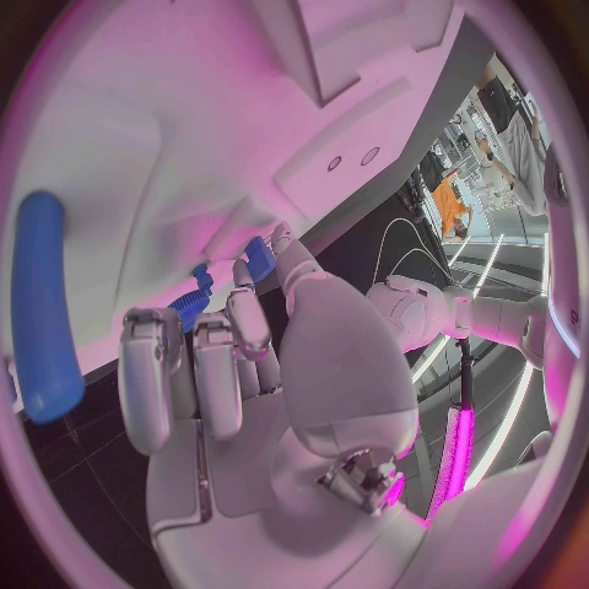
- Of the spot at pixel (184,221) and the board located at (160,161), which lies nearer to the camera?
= board located at (160,161)
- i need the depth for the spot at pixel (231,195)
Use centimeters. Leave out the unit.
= 8.6
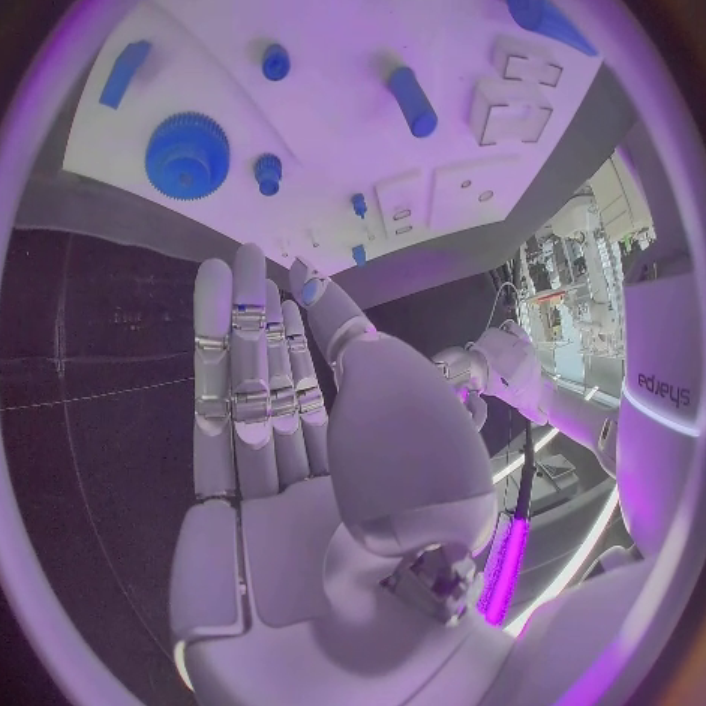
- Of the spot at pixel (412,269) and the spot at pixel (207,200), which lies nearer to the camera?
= spot at pixel (207,200)
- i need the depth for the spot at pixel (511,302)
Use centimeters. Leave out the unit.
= 63.3
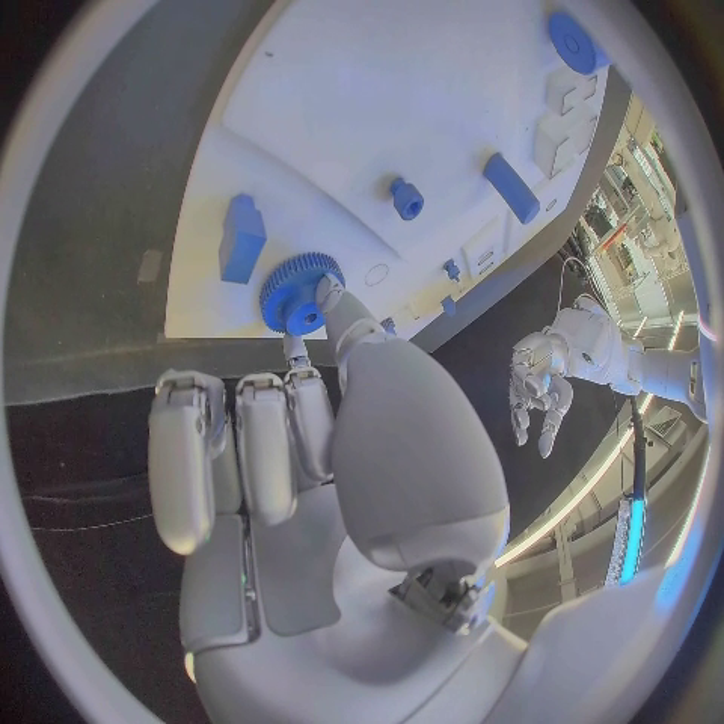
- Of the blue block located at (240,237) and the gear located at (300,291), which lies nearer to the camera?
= blue block
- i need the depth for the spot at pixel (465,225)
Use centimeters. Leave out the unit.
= 16.1
